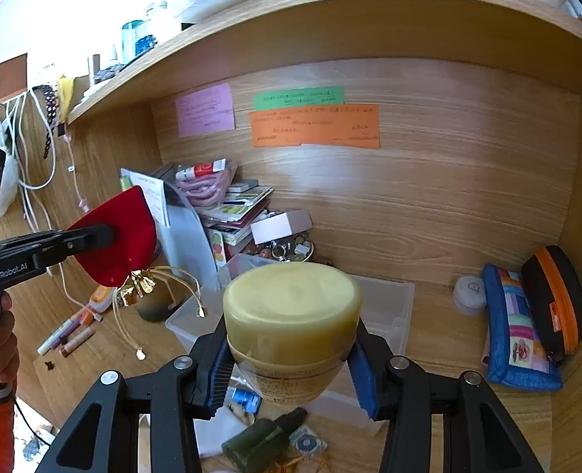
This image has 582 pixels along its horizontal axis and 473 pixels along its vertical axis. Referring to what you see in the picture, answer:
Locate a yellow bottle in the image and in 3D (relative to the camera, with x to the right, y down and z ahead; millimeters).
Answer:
[293,319], at (1, 26, 78)

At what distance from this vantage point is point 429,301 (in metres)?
0.346

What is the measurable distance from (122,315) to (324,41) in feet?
1.659

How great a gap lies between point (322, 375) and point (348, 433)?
192 mm

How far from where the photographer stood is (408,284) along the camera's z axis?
27.8cm

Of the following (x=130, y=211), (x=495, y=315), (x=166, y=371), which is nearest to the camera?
(x=166, y=371)

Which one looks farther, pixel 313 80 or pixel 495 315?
pixel 313 80

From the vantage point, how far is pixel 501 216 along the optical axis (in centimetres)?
27.4

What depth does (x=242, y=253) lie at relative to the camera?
1.365ft

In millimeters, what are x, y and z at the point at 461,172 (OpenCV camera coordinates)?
(231, -91, 284)

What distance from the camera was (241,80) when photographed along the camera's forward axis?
1.171 feet

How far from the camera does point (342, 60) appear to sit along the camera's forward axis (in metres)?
0.281

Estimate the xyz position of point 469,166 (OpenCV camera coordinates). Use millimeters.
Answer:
(240, -99, 274)

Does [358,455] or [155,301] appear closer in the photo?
[358,455]

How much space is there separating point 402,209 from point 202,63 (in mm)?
326

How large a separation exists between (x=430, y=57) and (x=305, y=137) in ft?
0.727

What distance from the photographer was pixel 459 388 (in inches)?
2.33

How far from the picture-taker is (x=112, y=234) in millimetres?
158
